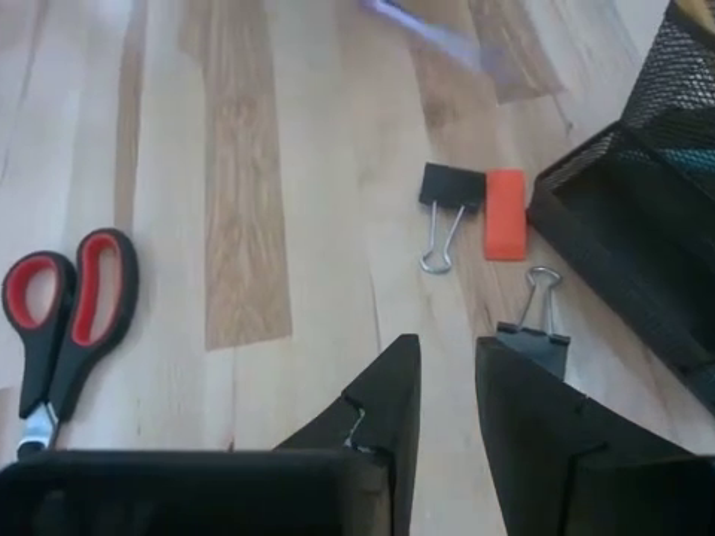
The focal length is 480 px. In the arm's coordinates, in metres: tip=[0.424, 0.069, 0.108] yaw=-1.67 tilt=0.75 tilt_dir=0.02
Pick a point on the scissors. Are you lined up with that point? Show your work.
Scissors: at (64, 349)
Going straight down, the gripper lands at: (454, 410)
Offset right in the picture: about -0.196 m
Offset up in the picture: about 0.029 m
Picture right, in the arm's axes = (cos(yaw), sin(yaw)) = (cos(-1.67), sin(-1.67)) = (-0.099, -0.995)
Picture up, in the arm's axes = (-sin(yaw), cos(yaw)) = (0.995, -0.099)
Move = offset right * picture right + offset up * picture up = -0.196 * (-0.099, -0.995) + 0.029 * (0.995, -0.099) = (0.048, 0.192) m
Goal = tip + move = (0.424, 0.069) + (0.048, 0.192) = (0.472, 0.261) m
Length of the move = sqrt(0.048^2 + 0.192^2) = 0.198 m
Lined up (within 0.02 m)? 0.198 >= 0.02, so no
